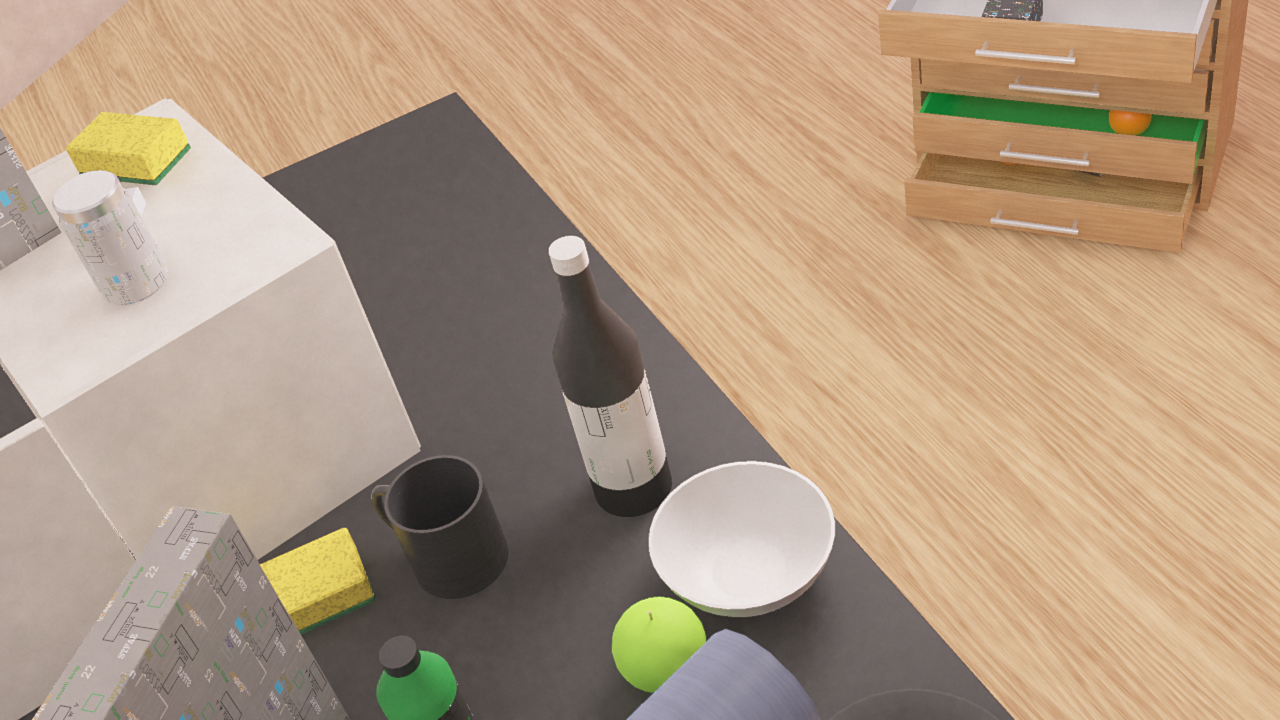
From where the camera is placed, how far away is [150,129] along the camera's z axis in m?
1.426

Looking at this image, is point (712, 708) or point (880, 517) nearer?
point (712, 708)

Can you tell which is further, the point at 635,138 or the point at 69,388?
the point at 635,138

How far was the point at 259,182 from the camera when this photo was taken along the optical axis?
1.391 meters

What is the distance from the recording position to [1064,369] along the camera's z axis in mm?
2526

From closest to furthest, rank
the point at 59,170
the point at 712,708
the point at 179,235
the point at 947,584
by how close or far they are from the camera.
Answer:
the point at 712,708 → the point at 179,235 → the point at 59,170 → the point at 947,584

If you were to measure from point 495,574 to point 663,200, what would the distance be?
1821 millimetres

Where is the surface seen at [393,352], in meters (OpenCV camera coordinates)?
(-0.272, -0.008, 1.602)

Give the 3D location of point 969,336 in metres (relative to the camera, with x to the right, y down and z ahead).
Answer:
(0.595, -0.042, 2.625)

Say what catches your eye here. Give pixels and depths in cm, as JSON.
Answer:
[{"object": "sponge", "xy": [320, 580], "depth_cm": 133.7}, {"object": "jar", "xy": [110, 237], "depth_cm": 123.5}]

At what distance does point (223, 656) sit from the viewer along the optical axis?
1.075m

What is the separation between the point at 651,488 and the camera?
4.441 ft

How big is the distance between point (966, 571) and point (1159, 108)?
3.160 ft

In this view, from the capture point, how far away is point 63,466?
1222 millimetres

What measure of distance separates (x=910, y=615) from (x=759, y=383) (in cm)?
141.0

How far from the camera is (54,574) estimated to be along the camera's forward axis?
50.02 inches

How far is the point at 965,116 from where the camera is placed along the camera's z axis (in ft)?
9.478

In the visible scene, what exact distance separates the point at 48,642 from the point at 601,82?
2.367m
